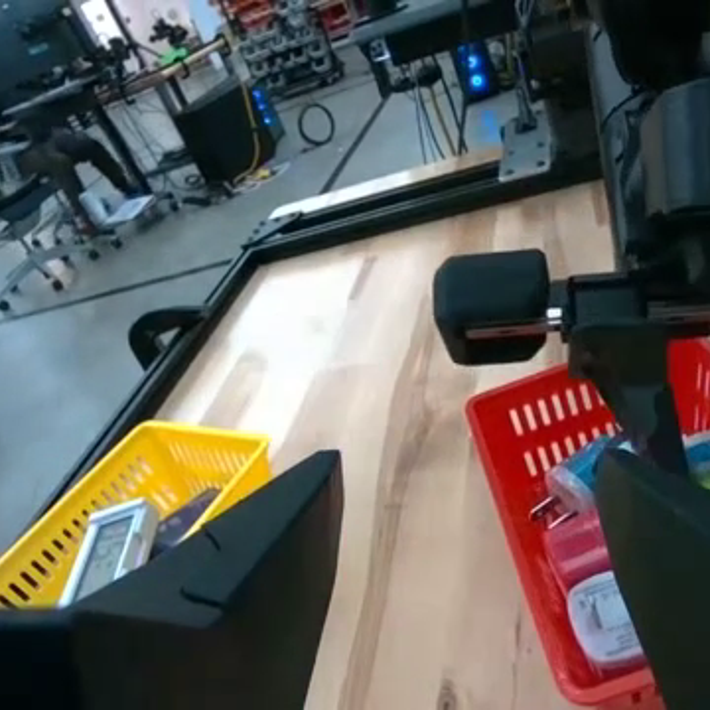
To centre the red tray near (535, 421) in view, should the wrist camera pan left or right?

Right.

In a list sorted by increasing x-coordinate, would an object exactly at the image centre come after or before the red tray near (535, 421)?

Before.

